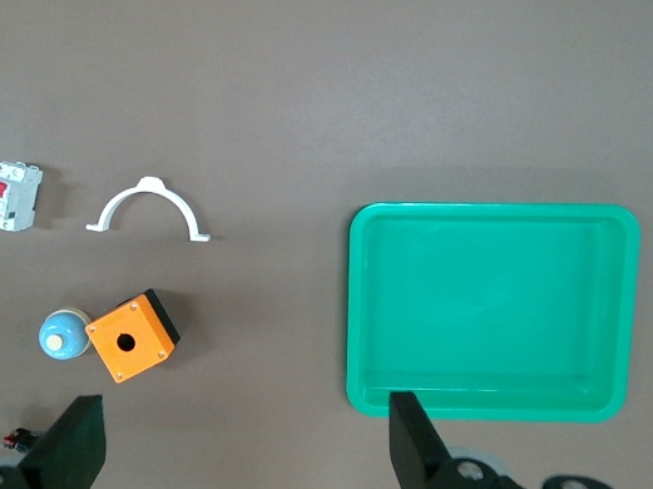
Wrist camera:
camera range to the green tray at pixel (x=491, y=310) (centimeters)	59.7
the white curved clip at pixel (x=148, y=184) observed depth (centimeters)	58.7
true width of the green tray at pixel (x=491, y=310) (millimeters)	331
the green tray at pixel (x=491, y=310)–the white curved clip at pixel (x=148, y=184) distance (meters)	0.448
